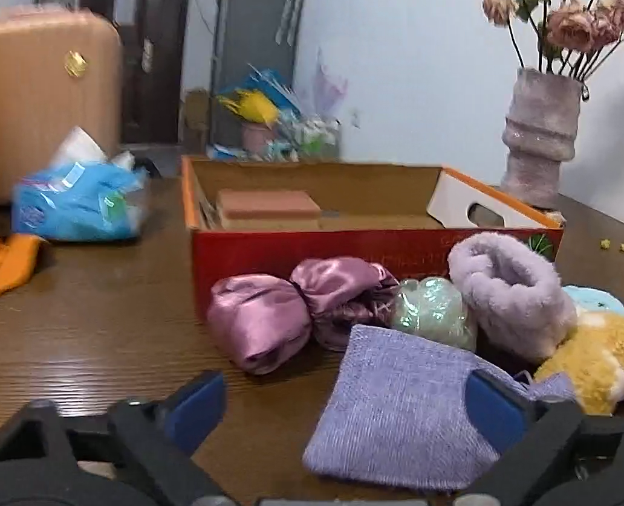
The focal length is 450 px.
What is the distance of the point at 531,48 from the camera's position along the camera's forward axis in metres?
0.952

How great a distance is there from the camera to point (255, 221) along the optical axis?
44.7 cm

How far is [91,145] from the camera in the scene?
426mm

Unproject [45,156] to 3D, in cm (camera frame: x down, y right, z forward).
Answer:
(-11.7, -32.2, 46.8)

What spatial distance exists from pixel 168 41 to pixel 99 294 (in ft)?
15.036

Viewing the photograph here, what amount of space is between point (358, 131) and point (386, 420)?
1.908m

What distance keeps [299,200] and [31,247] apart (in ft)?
0.925

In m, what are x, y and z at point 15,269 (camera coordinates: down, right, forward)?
(0.012, -0.264, 0.338)

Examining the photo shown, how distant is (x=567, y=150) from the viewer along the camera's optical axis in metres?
0.671

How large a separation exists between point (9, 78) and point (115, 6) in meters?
4.432

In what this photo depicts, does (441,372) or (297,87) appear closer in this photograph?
(441,372)

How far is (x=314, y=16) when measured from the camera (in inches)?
101.23

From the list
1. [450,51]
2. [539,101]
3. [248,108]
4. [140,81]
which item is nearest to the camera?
[539,101]

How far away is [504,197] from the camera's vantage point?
460mm

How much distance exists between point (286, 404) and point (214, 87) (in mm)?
3027

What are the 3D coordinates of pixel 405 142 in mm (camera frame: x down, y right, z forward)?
(-407, 339, 1604)

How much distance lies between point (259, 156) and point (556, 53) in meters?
2.229

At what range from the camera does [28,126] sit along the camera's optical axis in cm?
44.6

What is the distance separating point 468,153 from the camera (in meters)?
1.257

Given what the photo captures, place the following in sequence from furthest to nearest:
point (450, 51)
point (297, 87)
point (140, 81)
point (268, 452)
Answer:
point (140, 81) → point (297, 87) → point (450, 51) → point (268, 452)

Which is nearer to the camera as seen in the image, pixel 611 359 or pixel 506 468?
pixel 506 468

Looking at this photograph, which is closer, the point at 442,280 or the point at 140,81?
the point at 442,280

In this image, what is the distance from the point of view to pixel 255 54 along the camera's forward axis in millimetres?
2872
